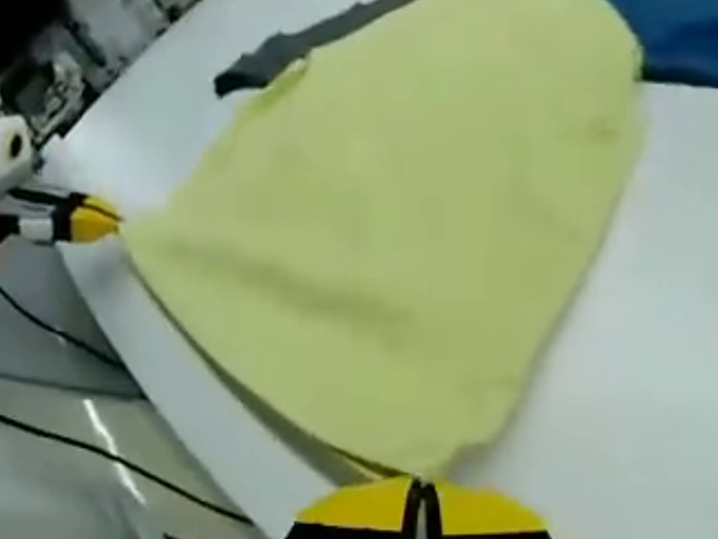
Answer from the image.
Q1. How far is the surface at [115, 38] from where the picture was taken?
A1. approximately 4620 millimeters

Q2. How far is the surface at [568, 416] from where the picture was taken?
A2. approximately 131 millimeters

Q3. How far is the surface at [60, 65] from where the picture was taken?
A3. approximately 4403 millimeters

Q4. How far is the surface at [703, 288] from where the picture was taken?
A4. approximately 128 millimeters

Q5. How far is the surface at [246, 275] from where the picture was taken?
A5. approximately 266 millimeters

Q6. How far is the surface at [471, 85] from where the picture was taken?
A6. approximately 261 millimeters

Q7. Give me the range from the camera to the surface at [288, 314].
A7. approximately 228 millimeters

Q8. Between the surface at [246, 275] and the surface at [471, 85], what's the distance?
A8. approximately 175 millimeters

